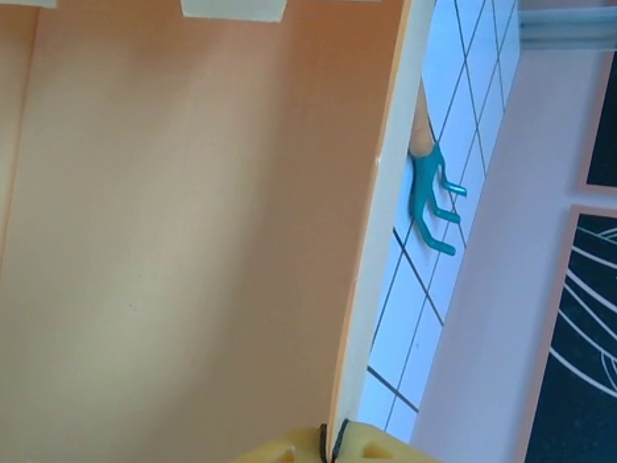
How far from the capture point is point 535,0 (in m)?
0.73

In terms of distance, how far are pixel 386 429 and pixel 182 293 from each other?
0.38 meters

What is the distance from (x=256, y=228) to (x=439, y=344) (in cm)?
50.3

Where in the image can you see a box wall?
[376,210]

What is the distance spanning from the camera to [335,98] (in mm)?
120

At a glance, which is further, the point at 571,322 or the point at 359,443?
the point at 571,322

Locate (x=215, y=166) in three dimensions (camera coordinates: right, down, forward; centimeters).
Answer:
(-2.2, -1.5, 12.7)

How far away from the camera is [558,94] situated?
28.08 inches

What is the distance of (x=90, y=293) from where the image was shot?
134 millimetres

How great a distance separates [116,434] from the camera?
13.2cm

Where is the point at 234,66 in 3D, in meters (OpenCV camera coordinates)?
(-0.018, -0.039, 0.127)

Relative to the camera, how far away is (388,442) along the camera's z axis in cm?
8.1

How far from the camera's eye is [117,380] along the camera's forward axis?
0.13m

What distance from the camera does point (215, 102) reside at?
0.13 meters

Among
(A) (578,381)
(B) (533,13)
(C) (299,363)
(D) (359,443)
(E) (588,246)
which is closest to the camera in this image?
(D) (359,443)

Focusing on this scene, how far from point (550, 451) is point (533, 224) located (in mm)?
266

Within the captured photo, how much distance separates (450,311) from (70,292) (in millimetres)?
524

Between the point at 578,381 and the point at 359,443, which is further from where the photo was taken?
the point at 578,381
